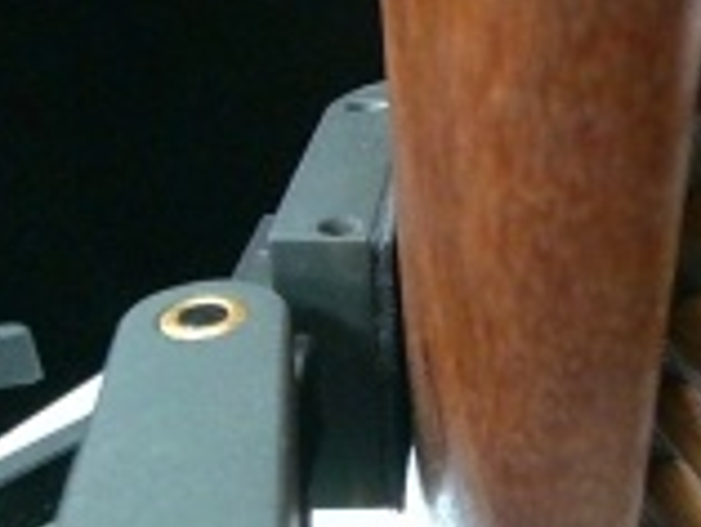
camera-to-point at (203, 377) distance: 7.3 centimeters
the point at (511, 265) camera range: 6.0 centimeters
d_depth(the point at (158, 216), the point at (377, 234)): 121.4 centimeters
the point at (73, 314) z distance from camera: 129.9 centimeters
the point at (73, 314) / the point at (542, 457) distance: 128.0 centimeters
depth at the point at (6, 515): 7.6 centimeters
range to the point at (542, 457): 6.9 centimeters
